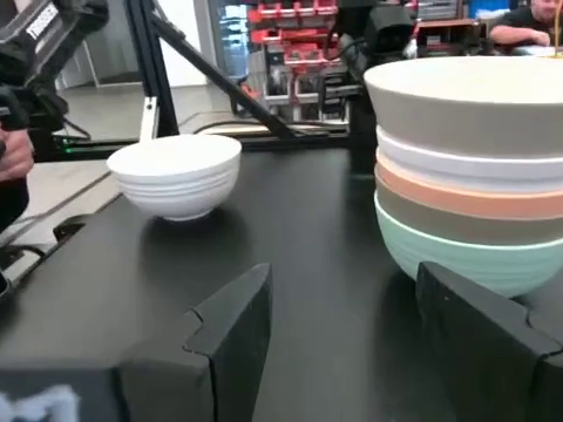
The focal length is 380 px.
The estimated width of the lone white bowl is 12.5cm.
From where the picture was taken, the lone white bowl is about 38.1cm away.
